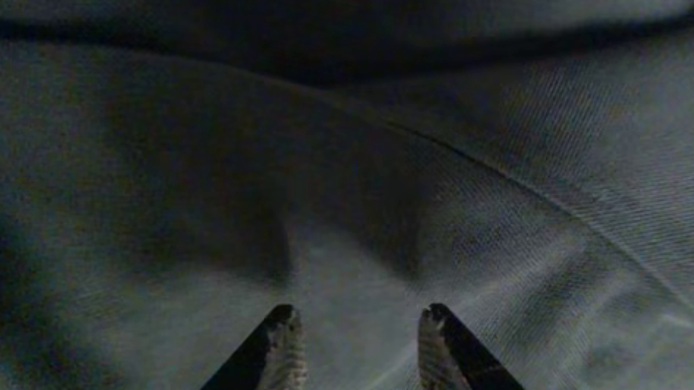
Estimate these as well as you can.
What left-right and up-down translation of the end effector aligns it with the dark cloth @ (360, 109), leaving depth alone?
Answer:
right 0.0 centimetres, then up 3.1 centimetres
Say the depth of the dark cloth.
Answer:
12.1 centimetres
